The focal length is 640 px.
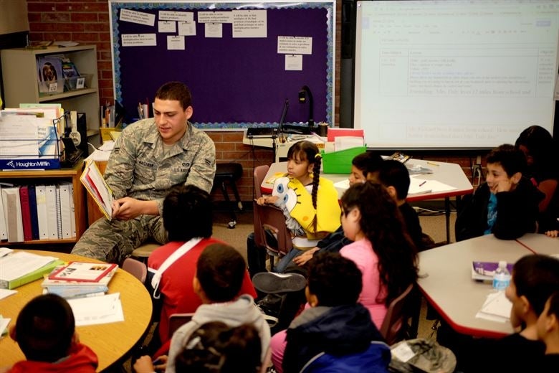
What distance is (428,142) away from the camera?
18.4ft

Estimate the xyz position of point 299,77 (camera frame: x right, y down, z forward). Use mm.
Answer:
(172, -946, 5547)

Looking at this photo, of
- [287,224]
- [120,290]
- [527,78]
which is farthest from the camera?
[527,78]

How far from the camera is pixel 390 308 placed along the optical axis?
7.25 ft

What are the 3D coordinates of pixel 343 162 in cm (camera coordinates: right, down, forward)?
(42, -16, 413)

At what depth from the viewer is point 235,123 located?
5.65m

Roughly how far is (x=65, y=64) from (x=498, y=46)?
3.62m

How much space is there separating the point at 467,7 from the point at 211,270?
416cm

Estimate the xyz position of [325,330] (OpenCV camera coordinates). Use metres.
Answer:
(0.14, 0.43, 1.90)

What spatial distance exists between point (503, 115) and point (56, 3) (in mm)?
3970

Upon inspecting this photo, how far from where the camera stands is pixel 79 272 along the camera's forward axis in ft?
8.21

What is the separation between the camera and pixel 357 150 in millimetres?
4047

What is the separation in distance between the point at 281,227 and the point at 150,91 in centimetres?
270

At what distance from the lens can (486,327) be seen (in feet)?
7.05

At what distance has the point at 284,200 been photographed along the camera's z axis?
11.0 ft

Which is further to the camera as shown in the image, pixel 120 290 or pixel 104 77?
pixel 104 77

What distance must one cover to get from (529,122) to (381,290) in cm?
375

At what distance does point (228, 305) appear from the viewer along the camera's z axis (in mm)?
1936

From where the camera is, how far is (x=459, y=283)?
2.48 metres

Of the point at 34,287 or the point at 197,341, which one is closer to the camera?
the point at 197,341

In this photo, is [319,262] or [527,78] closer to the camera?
[319,262]

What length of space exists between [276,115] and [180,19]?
116 centimetres

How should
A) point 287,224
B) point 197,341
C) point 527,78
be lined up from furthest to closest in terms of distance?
point 527,78 > point 287,224 > point 197,341
